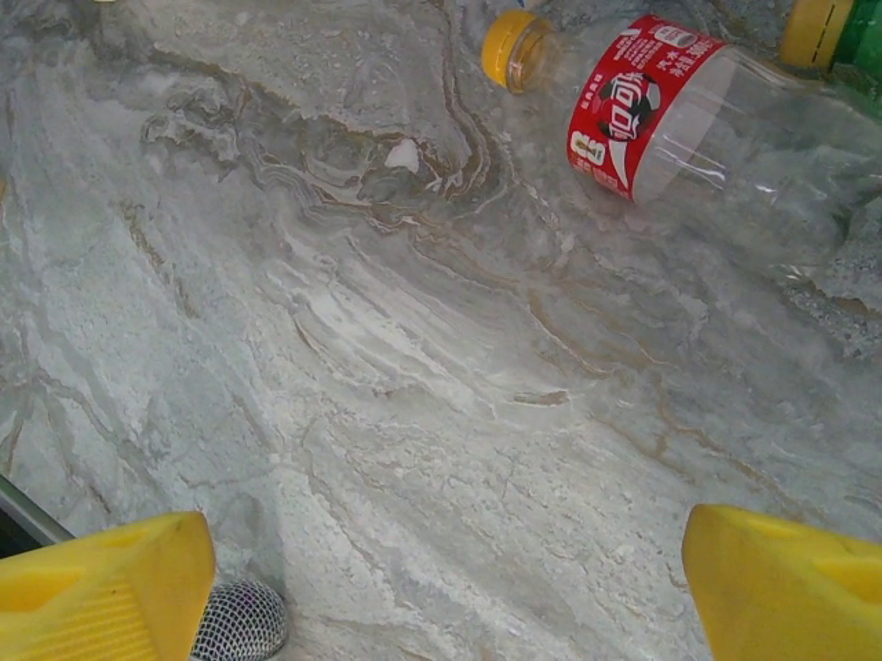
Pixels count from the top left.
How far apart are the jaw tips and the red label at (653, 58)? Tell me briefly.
Distance is 170 mm.

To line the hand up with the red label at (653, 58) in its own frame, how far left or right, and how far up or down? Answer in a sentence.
It's 71 mm to the right and 78 mm up in the gripper's frame.

